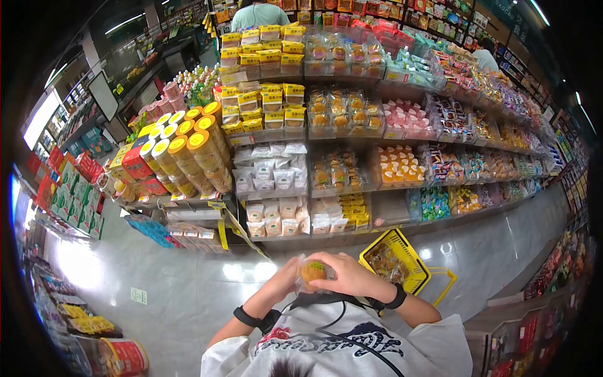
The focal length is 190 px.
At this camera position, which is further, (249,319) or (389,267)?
(389,267)

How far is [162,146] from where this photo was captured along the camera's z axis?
1.649 feet

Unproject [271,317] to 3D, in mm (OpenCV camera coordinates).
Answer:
(-83, 285, 373)

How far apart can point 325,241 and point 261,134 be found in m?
0.859

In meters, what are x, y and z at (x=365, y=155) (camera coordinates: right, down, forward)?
(0.280, -0.185, 0.907)

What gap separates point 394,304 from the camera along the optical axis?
12.07 inches

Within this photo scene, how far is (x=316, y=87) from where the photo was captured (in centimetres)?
72.4

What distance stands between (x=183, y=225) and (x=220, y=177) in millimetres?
497

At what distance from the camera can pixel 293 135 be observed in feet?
2.287

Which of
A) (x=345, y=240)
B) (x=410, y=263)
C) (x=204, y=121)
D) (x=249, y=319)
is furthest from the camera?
(x=345, y=240)

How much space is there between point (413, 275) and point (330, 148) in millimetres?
925

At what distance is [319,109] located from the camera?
24.89 inches

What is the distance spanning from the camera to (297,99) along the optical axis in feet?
2.032

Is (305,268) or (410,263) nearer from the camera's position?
(305,268)

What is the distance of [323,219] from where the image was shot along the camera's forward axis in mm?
880

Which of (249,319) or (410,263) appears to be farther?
(410,263)

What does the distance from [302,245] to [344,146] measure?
0.728m

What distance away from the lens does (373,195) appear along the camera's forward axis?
42.48 inches

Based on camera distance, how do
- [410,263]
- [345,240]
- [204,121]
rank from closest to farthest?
1. [204,121]
2. [410,263]
3. [345,240]

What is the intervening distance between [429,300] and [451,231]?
724 mm

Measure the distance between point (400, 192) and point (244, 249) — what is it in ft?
3.804

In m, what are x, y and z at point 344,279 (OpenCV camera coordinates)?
(0.066, 0.158, 0.324)

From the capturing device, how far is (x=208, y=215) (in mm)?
865
